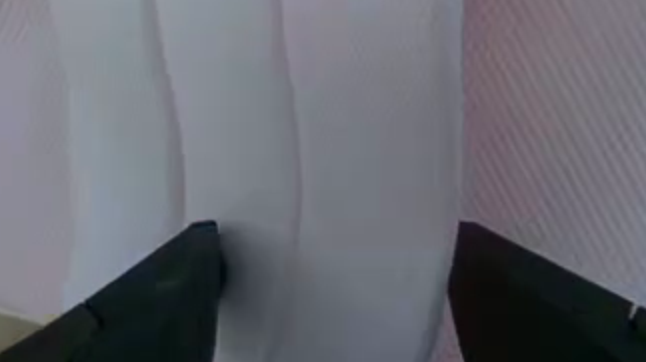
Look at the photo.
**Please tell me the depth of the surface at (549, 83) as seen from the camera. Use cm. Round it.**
12

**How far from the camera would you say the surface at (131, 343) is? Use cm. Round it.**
6

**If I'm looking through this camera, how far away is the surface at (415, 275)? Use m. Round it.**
0.10

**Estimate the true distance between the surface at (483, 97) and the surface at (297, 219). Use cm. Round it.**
4

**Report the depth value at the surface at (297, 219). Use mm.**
108

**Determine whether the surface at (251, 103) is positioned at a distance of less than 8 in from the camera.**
Yes

